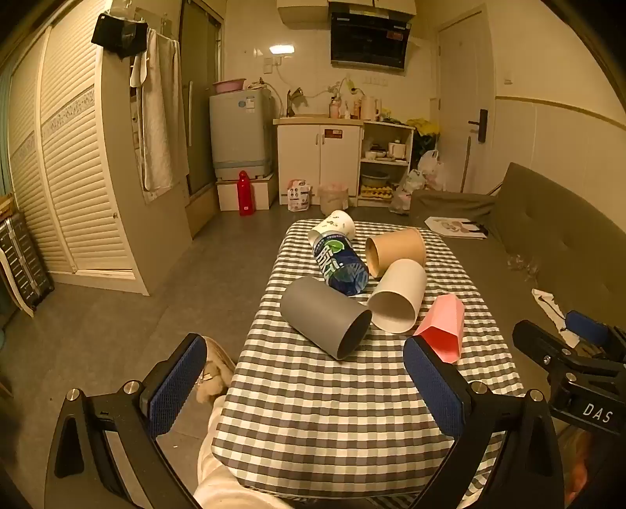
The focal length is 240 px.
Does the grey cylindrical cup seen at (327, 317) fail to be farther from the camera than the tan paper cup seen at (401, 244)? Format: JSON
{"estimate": "yes"}
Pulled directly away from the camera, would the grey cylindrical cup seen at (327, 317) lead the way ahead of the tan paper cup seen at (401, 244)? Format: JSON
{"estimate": "no"}
